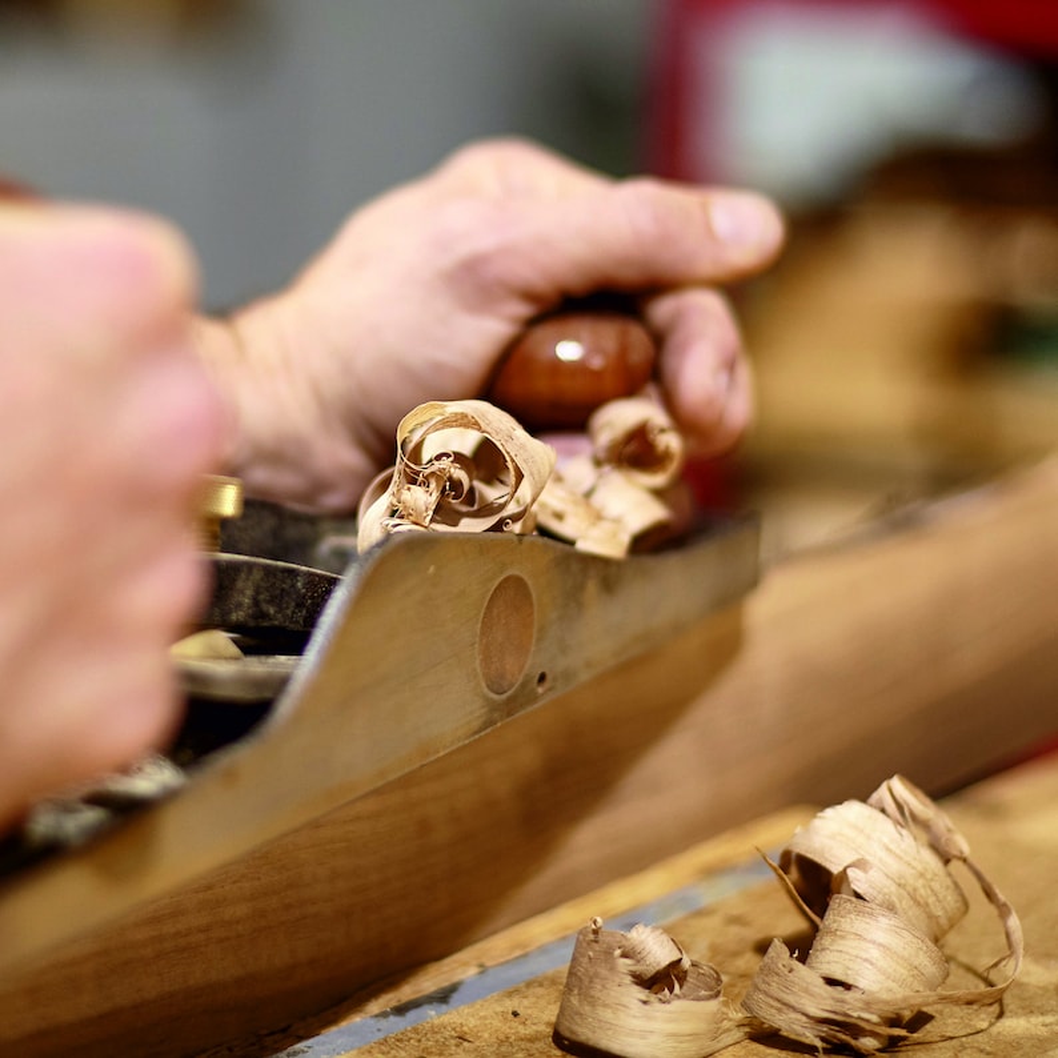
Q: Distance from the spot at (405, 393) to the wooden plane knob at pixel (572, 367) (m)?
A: 0.079 meters
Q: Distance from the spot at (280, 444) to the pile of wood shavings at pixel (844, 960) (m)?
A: 0.248 meters
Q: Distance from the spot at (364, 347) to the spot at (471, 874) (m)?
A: 0.165 meters
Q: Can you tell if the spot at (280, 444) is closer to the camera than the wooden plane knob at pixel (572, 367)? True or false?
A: false
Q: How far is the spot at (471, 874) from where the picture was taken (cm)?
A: 46.8 centimeters
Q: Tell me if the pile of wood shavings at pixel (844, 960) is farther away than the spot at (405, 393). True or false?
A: false
